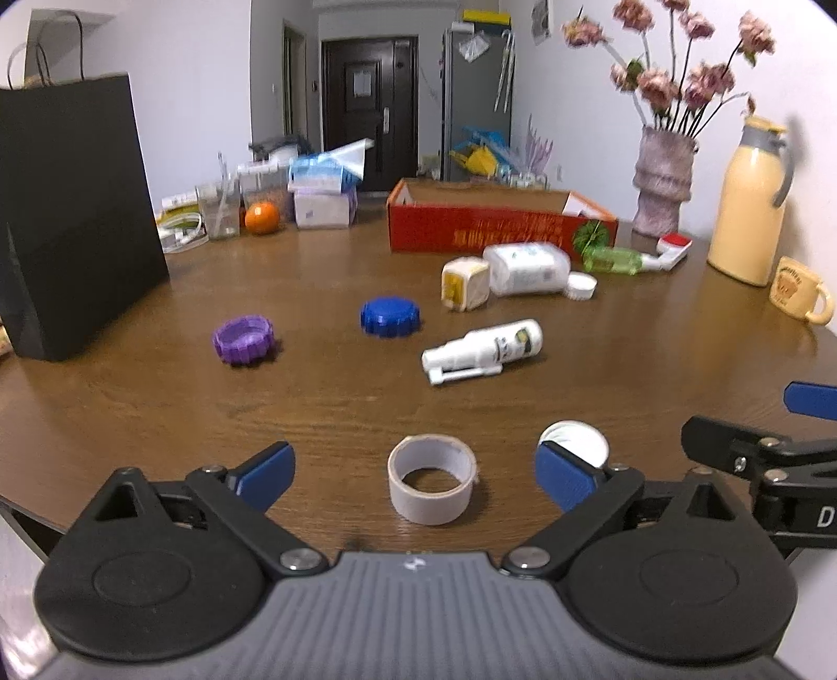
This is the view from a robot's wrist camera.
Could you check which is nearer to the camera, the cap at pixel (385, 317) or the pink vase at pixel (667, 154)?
The nearer one is the cap.
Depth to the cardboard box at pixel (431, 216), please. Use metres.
The camera is 0.504 metres from the cardboard box at pixel (431, 216).
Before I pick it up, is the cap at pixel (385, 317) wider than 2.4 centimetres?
yes
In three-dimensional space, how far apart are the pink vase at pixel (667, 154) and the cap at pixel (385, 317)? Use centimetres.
About 70.1 centimetres, straight-line.
